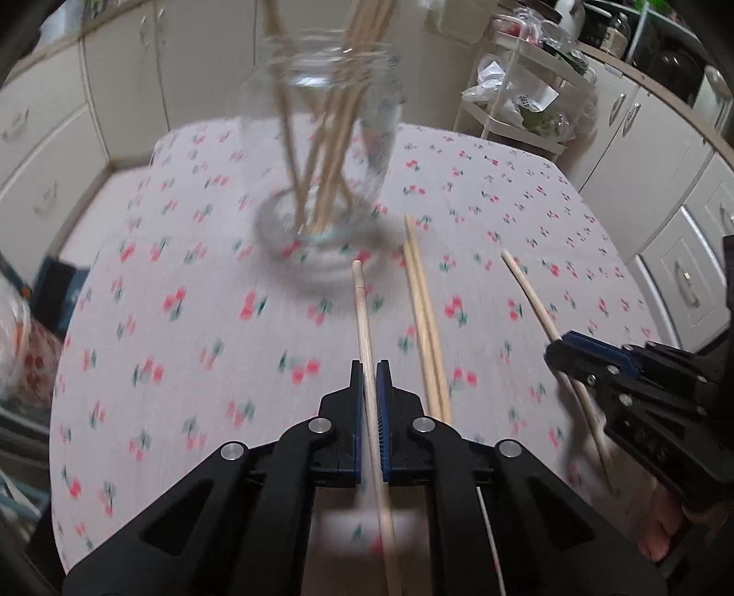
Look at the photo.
**Question:** Is the camera more than 8 centimeters away from the worktop near (184,321)? Answer in JSON.
**Answer:** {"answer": true}

**Question:** Is the camera more than 10 centimeters away from pixel (293,226)? Answer in JSON.
**Answer:** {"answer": true}

**Question:** Is the camera more than 8 centimeters away from pixel (130,254)? Answer in JSON.
**Answer:** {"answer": true}

**Question:** Is the camera more than 8 centimeters away from pixel (542,409)? Answer in JSON.
**Answer:** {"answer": true}

**Question:** Is the camera more than 20 centimeters away from pixel (414,338)? Answer in JSON.
**Answer:** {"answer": false}

**Question:** Is the camera more than 3.6 centimeters away from pixel (434,432)? Answer in JSON.
**Answer:** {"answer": true}

**Question:** How far does pixel (219,384) lie from the point of view of this shot in cm? Answer in JSON.
**Answer:** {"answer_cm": 11.6}

**Question:** Estimate how far from the lens pixel (554,469) is. Give it in cm. Answer in JSON.
**Answer:** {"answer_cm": 11.2}

